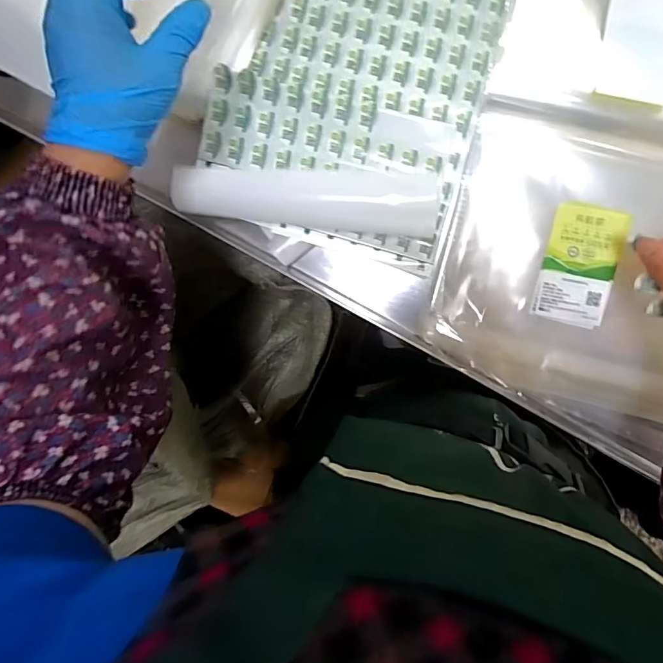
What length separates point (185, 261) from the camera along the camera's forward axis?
1.768 feet

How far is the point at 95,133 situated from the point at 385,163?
209mm

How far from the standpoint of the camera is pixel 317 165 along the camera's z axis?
41.1cm

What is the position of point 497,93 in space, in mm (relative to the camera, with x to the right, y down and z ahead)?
(143, -203, 381)

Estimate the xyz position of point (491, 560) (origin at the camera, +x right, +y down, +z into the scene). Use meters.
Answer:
(0.062, 0.086, 0.178)

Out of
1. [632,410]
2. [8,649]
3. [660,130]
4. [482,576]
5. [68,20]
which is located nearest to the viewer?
[482,576]

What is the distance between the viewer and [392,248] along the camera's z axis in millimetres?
413

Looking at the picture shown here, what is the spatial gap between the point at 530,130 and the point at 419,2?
0.483 feet

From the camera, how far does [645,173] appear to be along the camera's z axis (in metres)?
0.369

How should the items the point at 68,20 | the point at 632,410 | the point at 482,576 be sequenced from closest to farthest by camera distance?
the point at 482,576
the point at 68,20
the point at 632,410

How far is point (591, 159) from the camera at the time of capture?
0.377m

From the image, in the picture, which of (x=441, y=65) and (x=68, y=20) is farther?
(x=441, y=65)

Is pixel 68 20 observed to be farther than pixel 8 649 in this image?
Yes

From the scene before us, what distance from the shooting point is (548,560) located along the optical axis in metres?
0.174

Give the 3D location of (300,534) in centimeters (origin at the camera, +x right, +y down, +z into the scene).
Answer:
(-0.9, 7.8, 19.2)

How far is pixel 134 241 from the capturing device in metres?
0.313

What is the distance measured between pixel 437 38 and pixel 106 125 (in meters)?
0.276

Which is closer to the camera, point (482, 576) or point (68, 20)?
point (482, 576)

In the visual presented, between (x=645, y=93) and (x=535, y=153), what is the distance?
0.316 ft

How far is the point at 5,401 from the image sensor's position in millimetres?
304

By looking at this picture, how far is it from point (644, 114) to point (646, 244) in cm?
11.8

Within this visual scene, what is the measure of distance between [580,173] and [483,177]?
0.083 meters

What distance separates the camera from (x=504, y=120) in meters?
0.384
